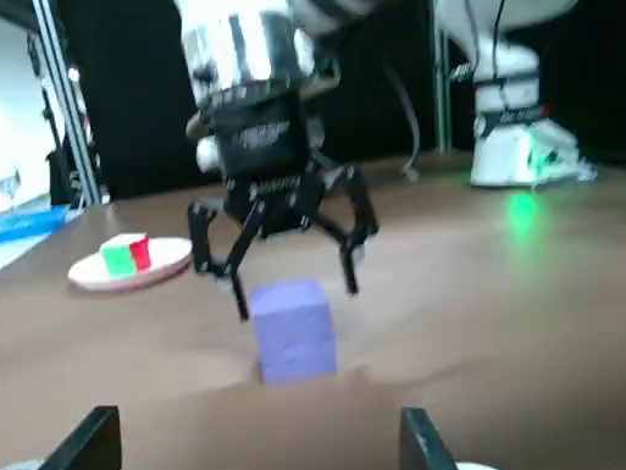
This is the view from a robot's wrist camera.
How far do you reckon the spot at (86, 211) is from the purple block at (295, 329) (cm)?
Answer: Estimated: 119.6 centimetres.
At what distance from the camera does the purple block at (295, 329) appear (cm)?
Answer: It's 35.7 centimetres away.
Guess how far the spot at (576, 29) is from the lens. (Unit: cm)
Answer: Around 92.1 centimetres.
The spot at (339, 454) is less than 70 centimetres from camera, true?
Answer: Yes
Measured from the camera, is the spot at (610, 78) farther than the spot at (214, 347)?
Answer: Yes
